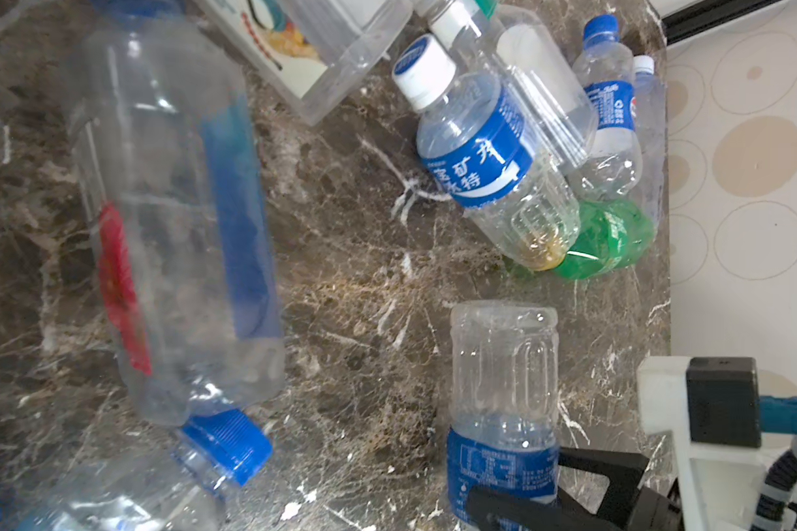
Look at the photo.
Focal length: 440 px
In terms of the image's left and right, which way does the blue-capped bottle at <478, 145> go to reach the green bottle at <617, 229>?
Answer:
right
Down or up: in the picture, where is the blue-capped bottle at <478, 145> compared with the green bottle at <617, 229>?
Answer:
up
Is the blue-capped bottle at <478, 145> narrower than 10 centimeters or not? Answer yes or no.
Answer:
Yes.
